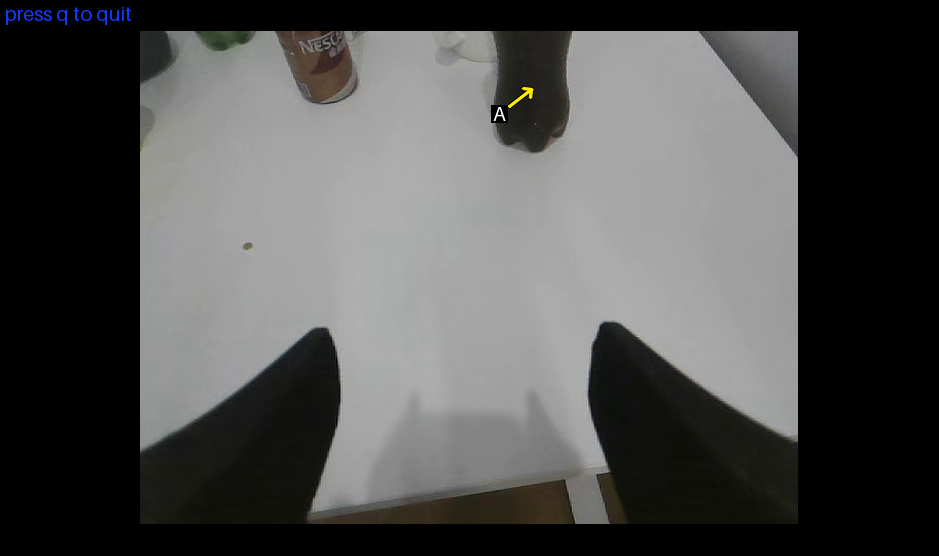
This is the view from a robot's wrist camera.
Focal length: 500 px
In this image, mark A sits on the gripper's right.
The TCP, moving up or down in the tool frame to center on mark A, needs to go 3.7 centimetres up.
